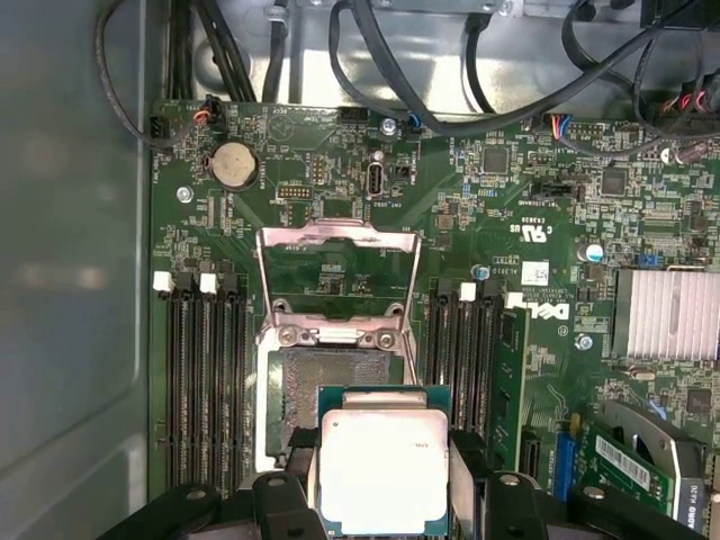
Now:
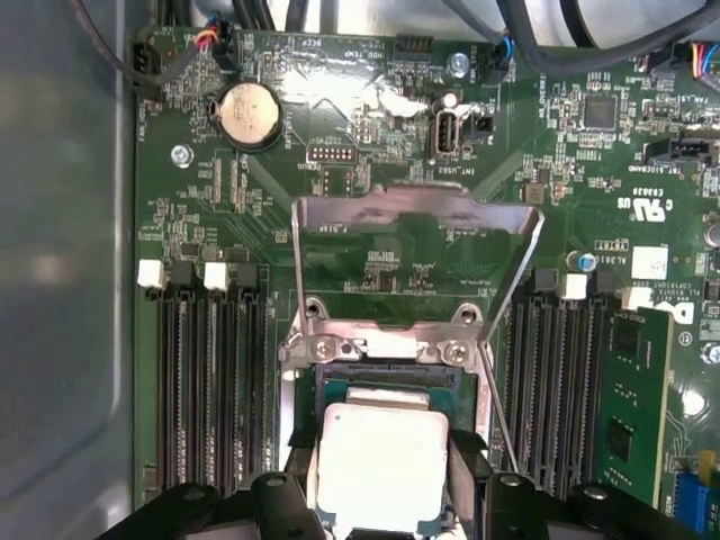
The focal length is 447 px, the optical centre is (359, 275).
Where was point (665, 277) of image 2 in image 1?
[547, 284]
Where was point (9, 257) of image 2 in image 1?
[73, 271]
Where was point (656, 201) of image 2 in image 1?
[539, 227]
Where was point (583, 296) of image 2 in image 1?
[473, 298]
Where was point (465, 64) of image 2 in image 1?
[393, 126]
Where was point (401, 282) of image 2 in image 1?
[346, 288]
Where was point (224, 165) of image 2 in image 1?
[216, 201]
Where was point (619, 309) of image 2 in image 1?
[503, 308]
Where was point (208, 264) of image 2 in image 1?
[203, 275]
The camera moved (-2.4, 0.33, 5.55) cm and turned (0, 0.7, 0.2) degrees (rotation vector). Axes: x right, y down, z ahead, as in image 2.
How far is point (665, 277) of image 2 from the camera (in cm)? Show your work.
Same point in image 1: (547, 284)
Lens distortion: small
With the camera's turn undone = (547, 284) rotated by (0, -0.7, -0.2) degrees = (541, 283)
Parallax in x = 541 - 665 = -124 px
Pixels from centre = 541 - 359 = 182 px
Depth = (focal length * move right - pixels from centre * move ahead) / parallax = (447 * (-2.4) - 182 * 5.55) / (-124) = (-1072.8 - 1010.1) / (-124) = -2082.9 / (-124) = 16.8 cm
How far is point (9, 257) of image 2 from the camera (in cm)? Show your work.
Same point in image 1: (73, 271)
Lens distortion: small
With the camera's turn undone = (73, 271) rotated by (0, -0.7, -0.2) degrees = (65, 272)
Parallax in x = 65 - 9 = 56 px
Pixels from centre = 65 - 359 = -294 px
Depth = (focal length * move right - pixels from centre * move ahead) / parallax = (447 * (-2.4) - (-294) * 5.55) / 56 = (-1072.8 - (-1631.7)) / 56 = 558.9 / 56 = 10.0 cm
